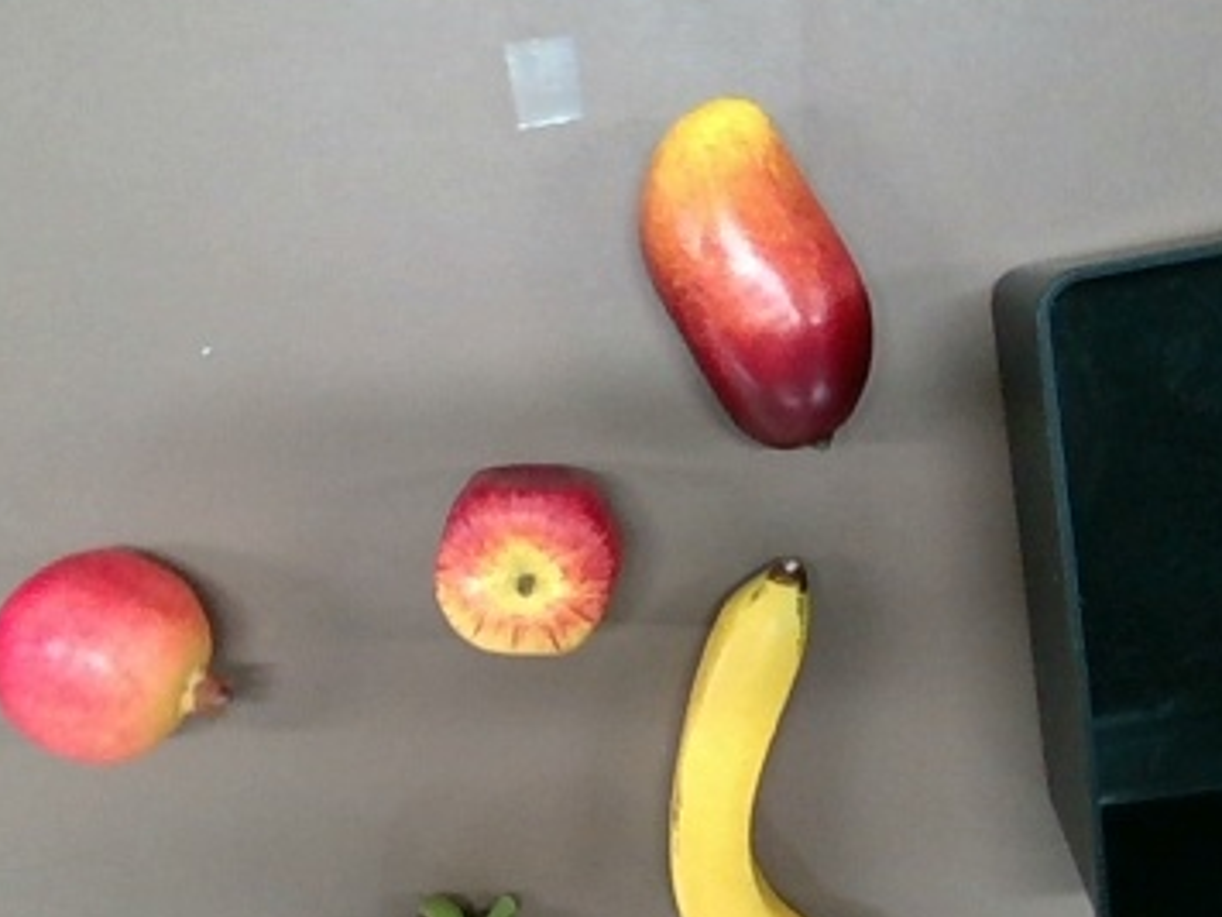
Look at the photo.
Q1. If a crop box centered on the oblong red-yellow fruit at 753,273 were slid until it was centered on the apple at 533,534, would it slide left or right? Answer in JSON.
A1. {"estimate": "left"}

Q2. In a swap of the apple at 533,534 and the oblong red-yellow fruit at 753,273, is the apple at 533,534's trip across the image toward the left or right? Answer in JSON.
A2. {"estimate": "right"}

